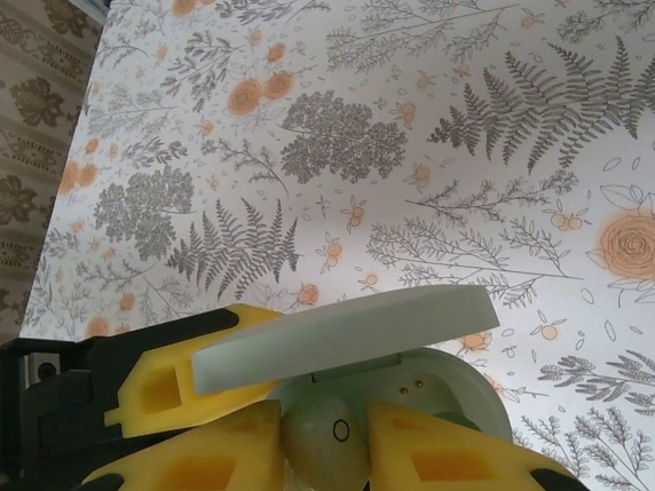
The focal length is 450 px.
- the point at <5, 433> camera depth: 11.5 centimetres
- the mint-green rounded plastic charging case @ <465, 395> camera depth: 9.7 centimetres
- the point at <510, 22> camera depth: 35.5 centimetres
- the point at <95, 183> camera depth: 54.4 centimetres
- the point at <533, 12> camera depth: 34.9 centimetres
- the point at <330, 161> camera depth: 40.1 centimetres
